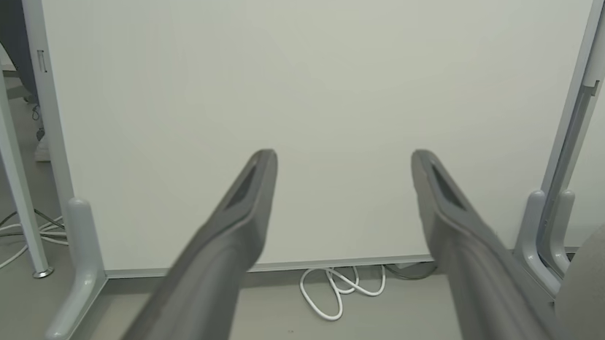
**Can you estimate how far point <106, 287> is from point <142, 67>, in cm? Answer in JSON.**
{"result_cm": 51.1}

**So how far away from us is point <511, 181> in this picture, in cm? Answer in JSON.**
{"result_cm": 74.2}

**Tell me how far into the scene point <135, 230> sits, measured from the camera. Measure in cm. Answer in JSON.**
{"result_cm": 75.2}

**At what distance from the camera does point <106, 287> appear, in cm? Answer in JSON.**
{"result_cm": 85.6}

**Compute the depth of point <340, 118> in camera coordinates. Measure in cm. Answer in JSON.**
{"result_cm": 66.4}

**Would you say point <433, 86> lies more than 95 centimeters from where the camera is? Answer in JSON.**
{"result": false}

